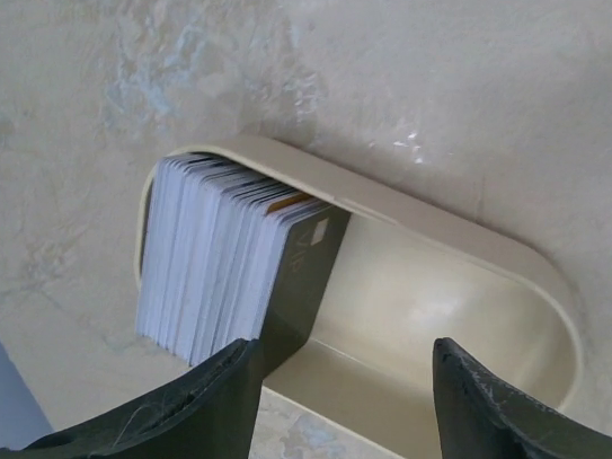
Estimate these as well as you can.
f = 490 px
- tool tip to the tan tray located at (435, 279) along axis (mm): 64
- the tan tray horizontal side vs hand: right
